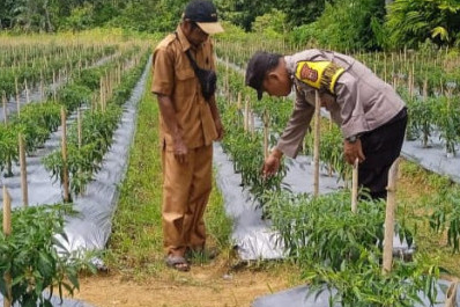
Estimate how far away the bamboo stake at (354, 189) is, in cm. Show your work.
Edge pixels: (355, 161), (353, 212)
Physical size ~ 27.4 cm
Apparent size = sqrt((355 - 353)**2 + (212 - 161)**2) = 51 px
Focal length ~ 720 px
Depth = focal length * physical size / apparent size = 720 * 27.4 / 51 = 386.8 cm
